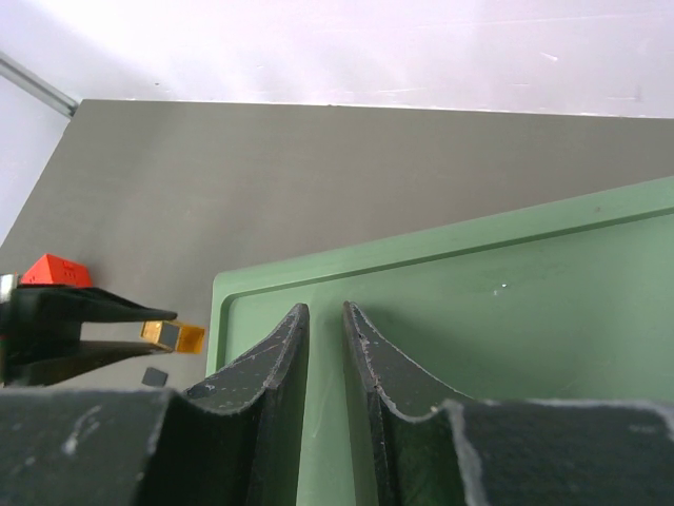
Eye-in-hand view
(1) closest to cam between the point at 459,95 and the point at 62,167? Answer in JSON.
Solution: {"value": "point at 459,95"}
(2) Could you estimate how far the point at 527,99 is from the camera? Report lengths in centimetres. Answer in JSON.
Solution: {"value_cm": 35.8}
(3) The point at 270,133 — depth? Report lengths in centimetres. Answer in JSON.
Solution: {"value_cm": 50.0}
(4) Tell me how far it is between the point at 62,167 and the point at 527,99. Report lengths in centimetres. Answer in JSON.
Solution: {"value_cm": 72.3}
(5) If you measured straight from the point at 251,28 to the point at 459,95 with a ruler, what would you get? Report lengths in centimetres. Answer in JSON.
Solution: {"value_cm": 22.0}
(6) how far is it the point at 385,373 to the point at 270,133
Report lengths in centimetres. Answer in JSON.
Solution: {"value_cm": 45.6}
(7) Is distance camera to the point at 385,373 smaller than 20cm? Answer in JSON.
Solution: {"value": true}
